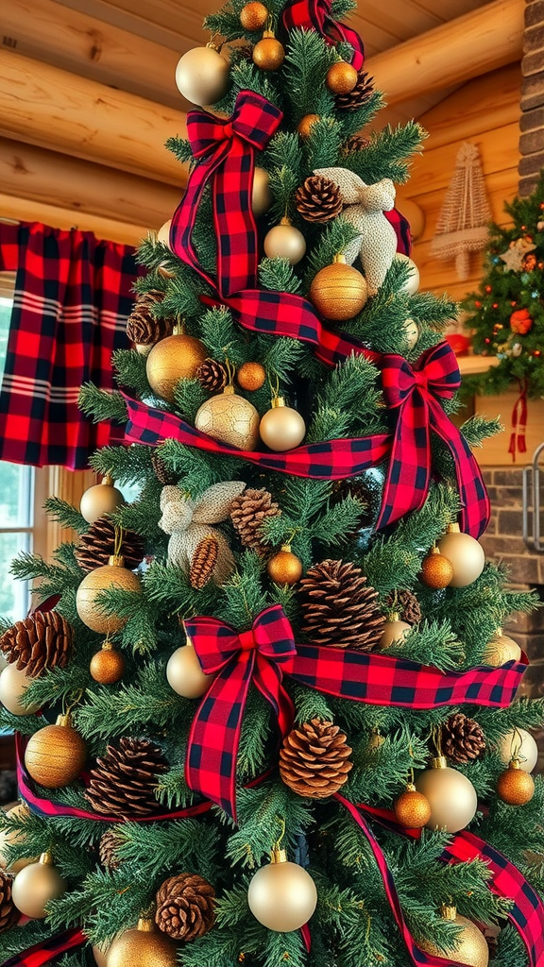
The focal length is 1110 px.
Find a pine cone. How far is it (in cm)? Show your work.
Position in the image: (340, 606)
Edges: (314, 566), (367, 650)
Span in pixels = √((367 − 314)² + (650 − 566)²) = 99 px
Real span ≈ 11.4 cm
Distance from the camera = focal length × real span ÷ span in pixels = 1110 × 11.4 ÷ 99 = 127.8 cm
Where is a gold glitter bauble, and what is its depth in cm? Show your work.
Position in the image: (95, 589)
Edges: (90, 628), (120, 557)
Span in pixels = √((120 − 90)² + (628 − 557)²) = 77 px
Real span ≈ 9.4 cm
Distance from the camera = focal length × real span ÷ span in pixels = 1110 × 9.4 ÷ 77 = 135.5 cm
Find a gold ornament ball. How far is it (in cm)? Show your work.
Position in the image: (281, 894)
Edges: (276, 850), (287, 932)
Span in pixels = √((287 − 276)² + (932 − 850)²) = 83 px
Real span ≈ 8.3 cm
Distance from the camera = focal length × real span ÷ span in pixels = 1110 × 8.3 ÷ 83 = 111.0 cm
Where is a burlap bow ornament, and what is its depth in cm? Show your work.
Position in the image: (366, 223)
Edges: (352, 171), (382, 283)
Span in pixels = √((382 − 352)² + (283 − 171)²) = 116 px
Real span ≈ 14.7 cm
Distance from the camera = focal length × real span ÷ span in pixels = 1110 × 14.7 ÷ 116 = 140.7 cm
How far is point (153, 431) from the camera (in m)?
1.35
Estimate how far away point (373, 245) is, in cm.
140.2
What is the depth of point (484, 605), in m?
1.40
